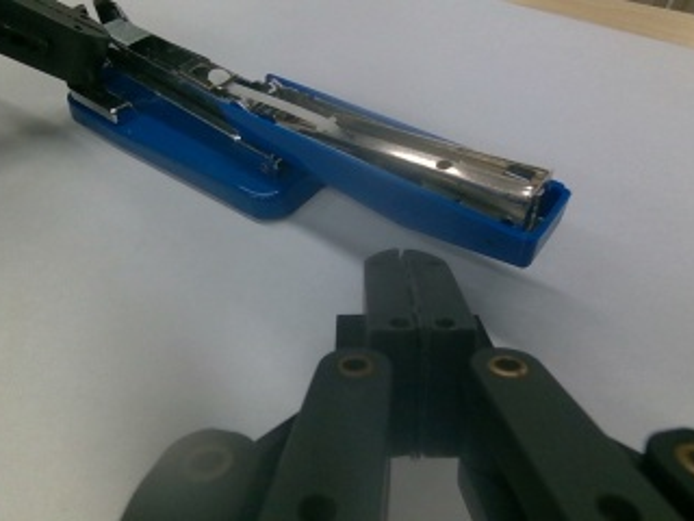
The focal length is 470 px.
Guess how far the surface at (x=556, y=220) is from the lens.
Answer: 12.0 cm.
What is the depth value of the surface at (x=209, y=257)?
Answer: 15.9 cm.
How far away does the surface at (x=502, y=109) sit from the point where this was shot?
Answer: 20.7 cm.
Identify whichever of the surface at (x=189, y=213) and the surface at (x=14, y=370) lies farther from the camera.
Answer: The surface at (x=189, y=213).
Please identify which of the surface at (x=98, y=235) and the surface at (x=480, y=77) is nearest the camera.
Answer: The surface at (x=98, y=235).
